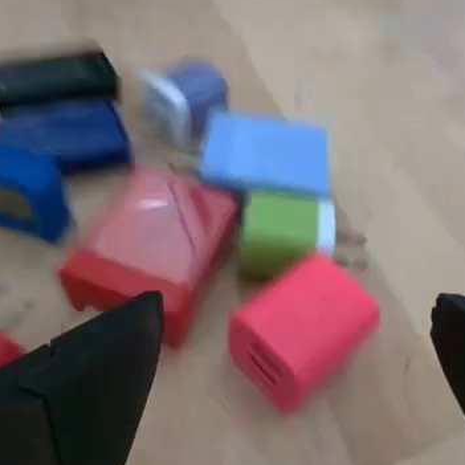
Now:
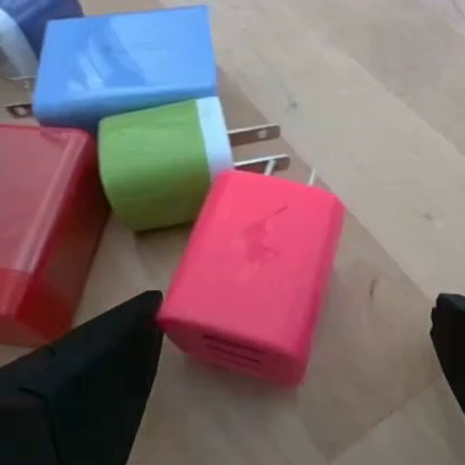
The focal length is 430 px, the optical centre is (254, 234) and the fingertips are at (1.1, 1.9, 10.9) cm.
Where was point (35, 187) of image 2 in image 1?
[199, 230]
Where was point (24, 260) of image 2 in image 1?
[189, 279]
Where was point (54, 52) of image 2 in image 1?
[219, 138]
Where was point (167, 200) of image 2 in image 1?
[279, 262]
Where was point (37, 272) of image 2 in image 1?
[194, 290]
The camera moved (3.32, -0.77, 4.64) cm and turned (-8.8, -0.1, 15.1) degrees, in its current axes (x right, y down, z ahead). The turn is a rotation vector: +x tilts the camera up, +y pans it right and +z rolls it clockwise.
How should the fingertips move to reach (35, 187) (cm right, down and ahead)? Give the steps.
Match in image 1: (199, 230)
Lens distortion: small
With the camera's turn undone = (199, 230) rotated by (8.8, 0.1, -15.1) degrees = (191, 179)
Disparity in x = 191 - 35 = 156 px
Pixels from centre = 191 - 254 = -63 px
Depth = (focal length * move right - pixels from centre * move ahead) / disparity = (430 * 3.32 - (-63) * 4.64) / 156 = (1427.6 - (-292.32)) / 156 = 1719.92 / 156 = 11.0 cm
Right of the camera = (x - centre x) * depth / focal length = (35 - 254) * 11.0 / 430 = -5.6 cm
Down from the camera = (y - centre y) * depth / focal length = (187 - 234) * 11.0 / 430 = -1.2 cm
Offset = (right, down, depth) - fingertips = (-5.6, -1.2, 11.0) - (1.1, 1.9, 10.9) = (-6.7, -3.1, 0.1) cm
Between the fingers? no
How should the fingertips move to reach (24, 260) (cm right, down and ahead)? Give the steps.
Match in image 1: (189, 279)
Lens distortion: small
With the camera's turn undone = (189, 279) rotated by (8.8, 0.1, -15.1) degrees = (195, 229)
Disparity in x = 195 - 24 = 171 px
Pixels from centre = 195 - 254 = -59 px
Depth = (focal length * move right - pixels from centre * move ahead) / disparity = (430 * 3.32 - (-59) * 4.64) / 171 = (1427.6 - (-273.76)) / 171 = 1701.36 / 171 = 9.9 cm
Right of the camera = (x - centre x) * depth / focal length = (24 - 254) * 9.9 / 430 = -5.3 cm
Down from the camera = (y - centre y) * depth / focal length = (260 - 234) * 9.9 / 430 = 0.6 cm
Offset = (right, down, depth) - fingertips = (-5.3, 0.6, 9.9) - (1.1, 1.9, 10.9) = (-6.4, -1.3, -1.0) cm
Between the fingers? no
